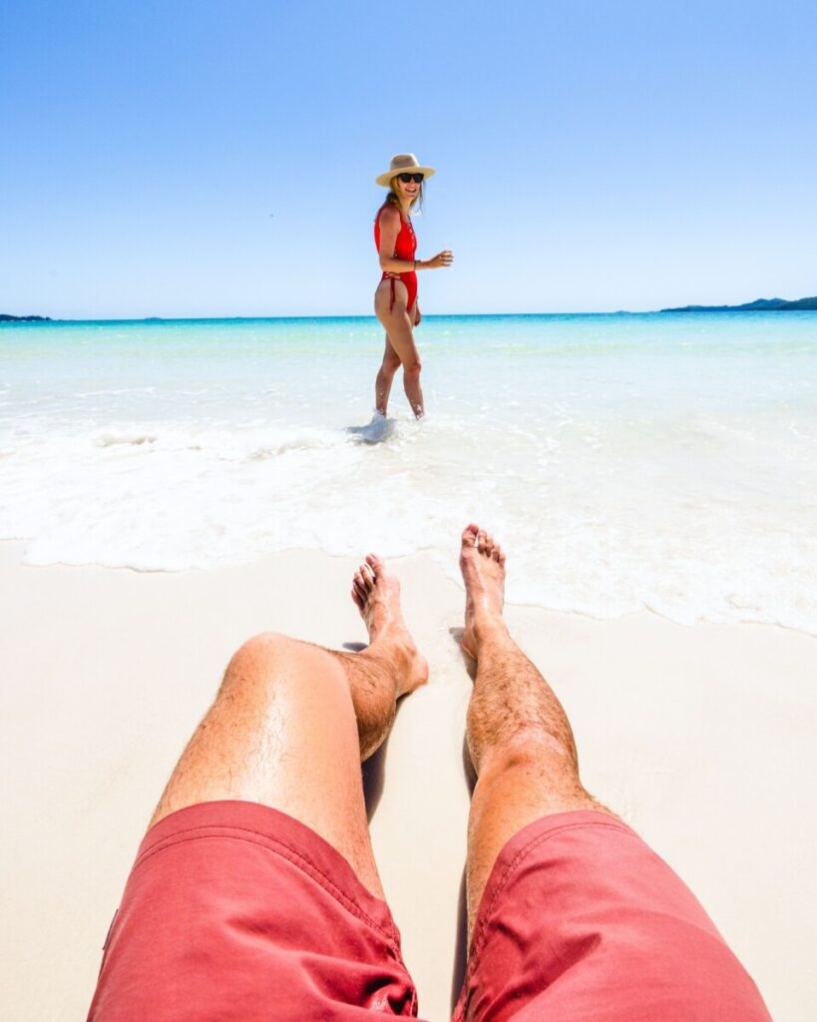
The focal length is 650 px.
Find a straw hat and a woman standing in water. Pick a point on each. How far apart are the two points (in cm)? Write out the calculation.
Straw hat: at (402, 168), depth: about 396.7 cm
Woman standing in water: at (401, 277), depth: about 439.2 cm
Gap across the image: about 51.3 cm
Depth gap = 439.2 - 396.7 = 42.5 cm
Straight-line distance = sqrt(gap across the image^2 + depth gap^2) = sqrt(51.3^2 + 42.5^2) = 66.6 cm
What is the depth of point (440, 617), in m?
2.367
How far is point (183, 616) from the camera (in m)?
2.295
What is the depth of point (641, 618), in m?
2.225
